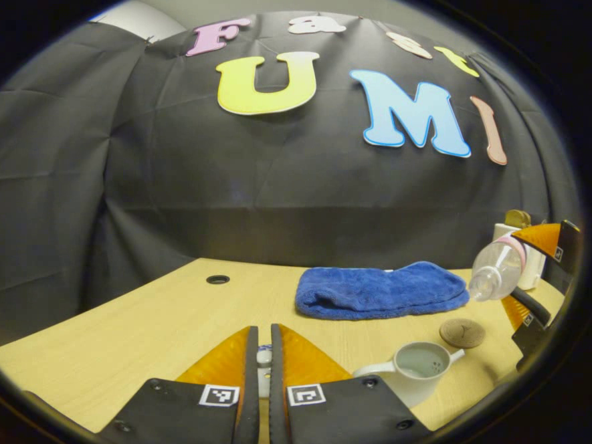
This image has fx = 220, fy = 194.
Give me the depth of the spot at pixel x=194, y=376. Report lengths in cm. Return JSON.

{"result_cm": 6.3}

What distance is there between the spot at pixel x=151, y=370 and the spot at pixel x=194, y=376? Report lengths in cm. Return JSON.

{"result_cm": 17.3}

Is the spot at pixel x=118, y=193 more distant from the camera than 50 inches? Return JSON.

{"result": false}

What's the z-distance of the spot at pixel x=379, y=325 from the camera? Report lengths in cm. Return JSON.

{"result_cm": 29.5}

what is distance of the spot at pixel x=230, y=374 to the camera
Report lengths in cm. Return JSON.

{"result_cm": 6.9}

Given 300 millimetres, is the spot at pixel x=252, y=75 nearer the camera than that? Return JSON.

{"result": false}

